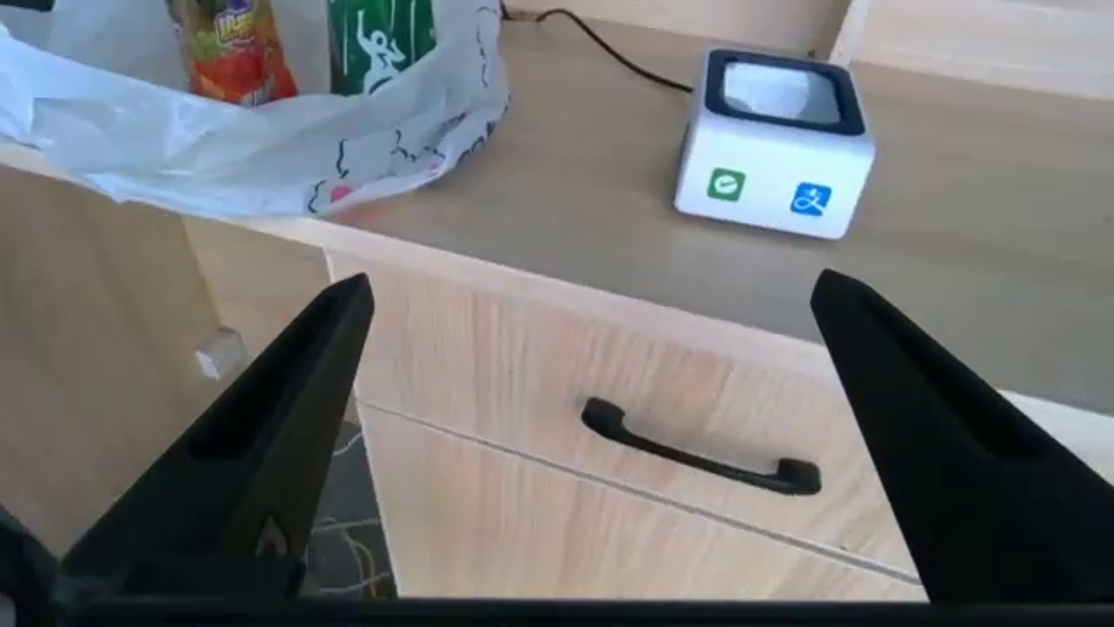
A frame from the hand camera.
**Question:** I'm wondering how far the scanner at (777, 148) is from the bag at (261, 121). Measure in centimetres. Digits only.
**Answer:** 24.5

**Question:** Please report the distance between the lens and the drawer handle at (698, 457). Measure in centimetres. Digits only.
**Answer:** 30.4

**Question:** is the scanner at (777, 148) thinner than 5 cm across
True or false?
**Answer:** false

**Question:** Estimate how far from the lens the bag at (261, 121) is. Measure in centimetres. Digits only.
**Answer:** 22.4

